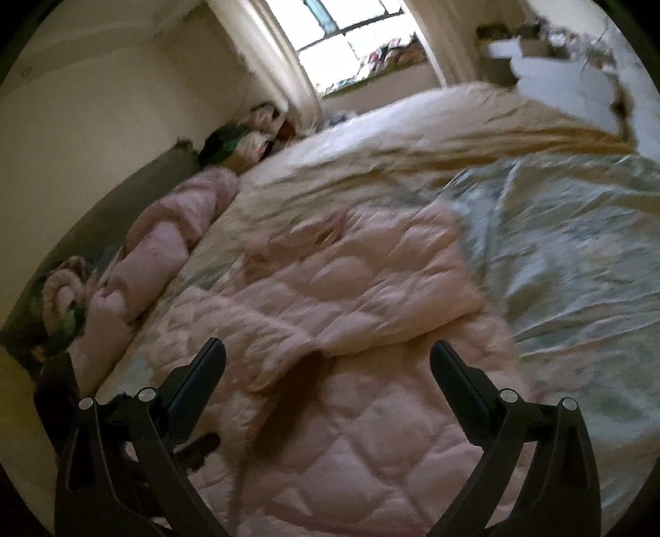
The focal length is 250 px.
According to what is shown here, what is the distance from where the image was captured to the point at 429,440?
0.15m

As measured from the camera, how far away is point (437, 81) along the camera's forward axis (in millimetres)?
1836

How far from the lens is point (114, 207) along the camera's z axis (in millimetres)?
1196

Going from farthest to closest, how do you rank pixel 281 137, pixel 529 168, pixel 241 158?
pixel 281 137 → pixel 241 158 → pixel 529 168

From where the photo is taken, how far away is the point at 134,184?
137.2 cm

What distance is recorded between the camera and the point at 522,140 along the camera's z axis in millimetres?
392

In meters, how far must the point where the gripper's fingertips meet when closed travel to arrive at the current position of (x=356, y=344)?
0.12

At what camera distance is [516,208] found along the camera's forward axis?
290mm

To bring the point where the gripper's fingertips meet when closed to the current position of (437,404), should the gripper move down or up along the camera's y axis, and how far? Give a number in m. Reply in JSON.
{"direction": "down", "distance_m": 0.070}

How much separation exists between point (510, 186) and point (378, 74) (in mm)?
2487

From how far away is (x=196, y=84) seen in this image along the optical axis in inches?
83.24

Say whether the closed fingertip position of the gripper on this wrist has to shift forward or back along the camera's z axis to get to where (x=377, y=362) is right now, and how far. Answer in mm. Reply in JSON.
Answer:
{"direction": "forward", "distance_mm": 101}

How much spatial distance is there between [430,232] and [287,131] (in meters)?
2.28

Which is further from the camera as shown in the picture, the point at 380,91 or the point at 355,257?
the point at 380,91

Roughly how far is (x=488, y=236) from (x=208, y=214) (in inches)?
44.99

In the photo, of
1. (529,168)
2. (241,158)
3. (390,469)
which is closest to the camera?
(390,469)

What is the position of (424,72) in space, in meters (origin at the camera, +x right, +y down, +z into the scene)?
(0.958, -1.978, 1.808)

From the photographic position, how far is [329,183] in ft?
2.33

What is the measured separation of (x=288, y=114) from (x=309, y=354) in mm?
2566

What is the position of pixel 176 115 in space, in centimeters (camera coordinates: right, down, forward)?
(-156.0, -161.0, 188.7)

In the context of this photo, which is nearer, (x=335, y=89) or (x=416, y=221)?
(x=416, y=221)

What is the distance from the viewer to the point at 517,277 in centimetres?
22.9

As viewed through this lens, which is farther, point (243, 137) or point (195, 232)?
point (243, 137)

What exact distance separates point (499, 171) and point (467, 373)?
43.8 centimetres

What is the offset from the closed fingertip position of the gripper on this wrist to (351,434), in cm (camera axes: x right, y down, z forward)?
(1.9, 10.4, 5.7)

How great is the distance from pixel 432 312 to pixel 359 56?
333.9cm

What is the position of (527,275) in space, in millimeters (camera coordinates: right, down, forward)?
(225, 4, 222)
